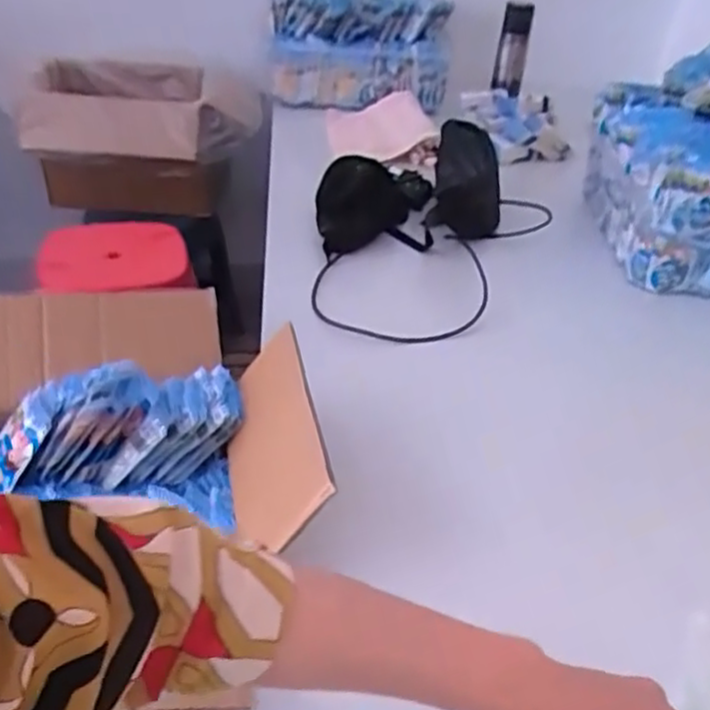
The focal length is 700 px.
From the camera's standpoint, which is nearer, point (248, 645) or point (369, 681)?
point (248, 645)

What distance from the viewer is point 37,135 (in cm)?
150.2

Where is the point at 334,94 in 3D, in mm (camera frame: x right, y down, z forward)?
(-44, -556, 1627)

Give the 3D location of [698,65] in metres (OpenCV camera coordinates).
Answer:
(0.513, -0.424, 1.114)

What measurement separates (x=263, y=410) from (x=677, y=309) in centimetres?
68.9

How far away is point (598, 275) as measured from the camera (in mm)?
1121

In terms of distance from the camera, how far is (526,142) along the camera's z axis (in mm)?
1455

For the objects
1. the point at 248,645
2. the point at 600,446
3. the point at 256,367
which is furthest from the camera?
the point at 600,446

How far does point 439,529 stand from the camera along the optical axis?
840 mm

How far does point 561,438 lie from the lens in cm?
92.8

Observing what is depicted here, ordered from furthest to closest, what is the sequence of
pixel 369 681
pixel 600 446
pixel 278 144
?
1. pixel 278 144
2. pixel 600 446
3. pixel 369 681

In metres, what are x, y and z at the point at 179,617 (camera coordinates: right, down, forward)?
(-0.079, 0.118, 0.303)

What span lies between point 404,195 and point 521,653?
951 mm

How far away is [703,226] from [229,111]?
1038 millimetres

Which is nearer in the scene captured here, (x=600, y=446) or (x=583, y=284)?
(x=600, y=446)

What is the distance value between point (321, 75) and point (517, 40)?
0.45 meters

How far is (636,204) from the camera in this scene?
1.06 m

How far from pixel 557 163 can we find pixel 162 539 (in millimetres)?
1395

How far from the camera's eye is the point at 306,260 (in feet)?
3.48

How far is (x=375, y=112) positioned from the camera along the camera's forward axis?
1657 millimetres

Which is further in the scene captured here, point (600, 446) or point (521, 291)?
point (521, 291)

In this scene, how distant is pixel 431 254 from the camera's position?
3.646 feet

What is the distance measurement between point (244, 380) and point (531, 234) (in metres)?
0.61
